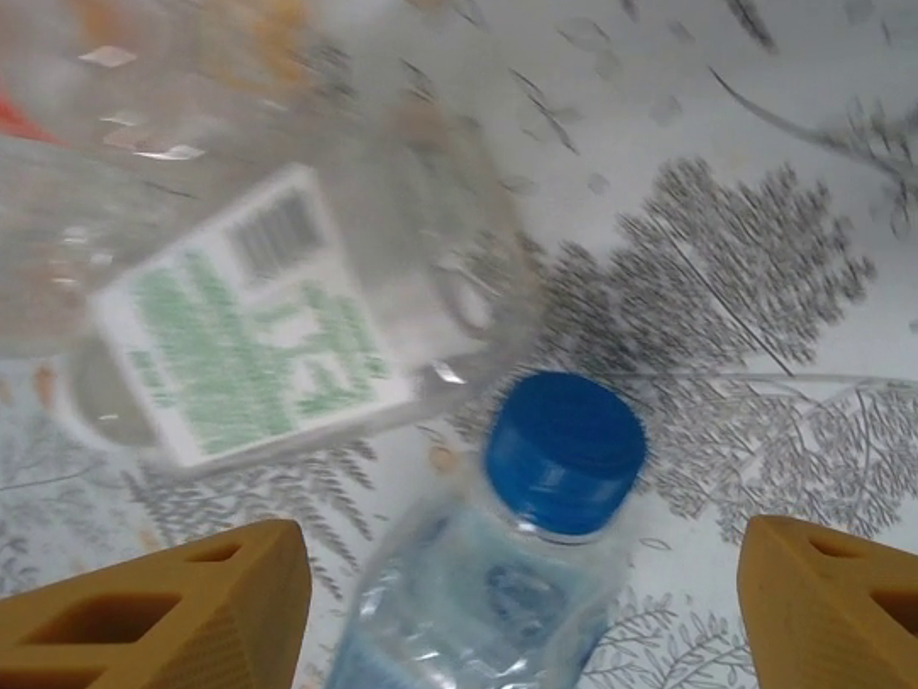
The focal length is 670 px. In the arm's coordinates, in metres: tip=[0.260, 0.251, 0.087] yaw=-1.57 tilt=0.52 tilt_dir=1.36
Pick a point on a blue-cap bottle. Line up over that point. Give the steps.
Blue-cap bottle: at (545, 498)
Spot straight below the gripper: (676, 362)
Gap right in the picture: about -0.011 m
Gap up in the picture: about -0.014 m
Picture right, in the arm's axes = (cos(yaw), sin(yaw)) = (cos(-1.57), sin(-1.57)) = (0.001, -1.000)
Picture up, in the arm's axes = (-sin(yaw), cos(yaw)) = (1.000, 0.001)
Move = gap right * picture right + gap up * picture up = -0.011 * (0.001, -1.000) + (-0.014) * (1.000, 0.001) = (-0.014, 0.011) m
New position = tip + move = (0.260, 0.251) + (-0.014, 0.011) = (0.246, 0.262) m
Length of the move = sqrt((-0.014)^2 + 0.011^2) = 0.018 m
Already lined up (within 0.02 m)? 0.018 < 0.02, so yes
